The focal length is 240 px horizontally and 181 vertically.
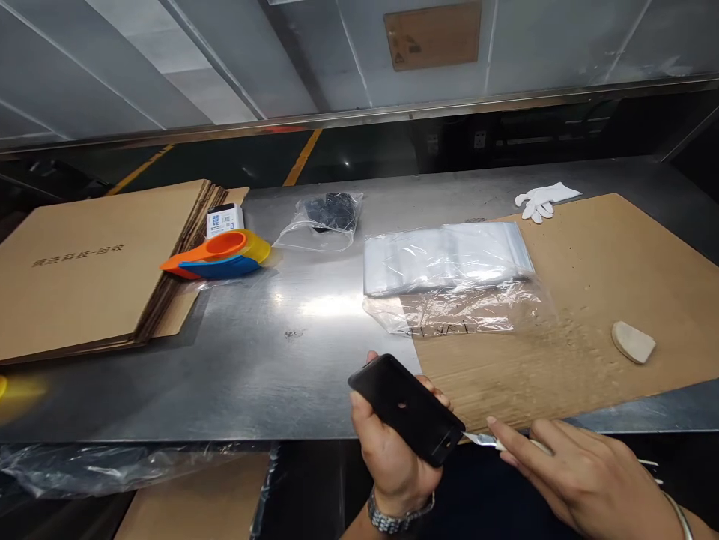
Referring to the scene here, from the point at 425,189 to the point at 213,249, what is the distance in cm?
48.9

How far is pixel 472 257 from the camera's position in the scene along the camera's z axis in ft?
1.249

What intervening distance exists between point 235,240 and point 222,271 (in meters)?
0.088

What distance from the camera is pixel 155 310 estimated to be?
0.584m

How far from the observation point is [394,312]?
40.9cm

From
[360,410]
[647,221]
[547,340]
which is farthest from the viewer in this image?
[647,221]

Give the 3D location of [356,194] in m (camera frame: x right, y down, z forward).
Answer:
(-0.002, -0.248, 0.620)

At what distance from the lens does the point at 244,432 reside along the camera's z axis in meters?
0.398

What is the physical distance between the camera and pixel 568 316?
0.997 feet

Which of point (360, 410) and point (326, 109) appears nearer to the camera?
point (360, 410)

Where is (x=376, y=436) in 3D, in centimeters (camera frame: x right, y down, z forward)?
(1.4, 17.5, 19.3)

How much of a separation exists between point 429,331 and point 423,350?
3.7cm

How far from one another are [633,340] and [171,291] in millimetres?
827

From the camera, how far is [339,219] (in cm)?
51.3

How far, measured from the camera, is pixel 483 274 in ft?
1.175

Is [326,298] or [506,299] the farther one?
[326,298]

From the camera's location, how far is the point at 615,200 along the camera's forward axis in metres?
0.379

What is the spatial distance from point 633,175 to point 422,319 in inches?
25.67

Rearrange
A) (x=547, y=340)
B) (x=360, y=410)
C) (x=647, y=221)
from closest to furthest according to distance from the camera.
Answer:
1. (x=360, y=410)
2. (x=547, y=340)
3. (x=647, y=221)

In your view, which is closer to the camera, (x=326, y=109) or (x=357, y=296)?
(x=357, y=296)

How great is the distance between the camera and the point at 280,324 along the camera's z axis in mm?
482

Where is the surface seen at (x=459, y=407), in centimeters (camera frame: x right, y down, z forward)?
(13.1, 24.6, 29.6)

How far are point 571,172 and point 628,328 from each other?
0.493 meters
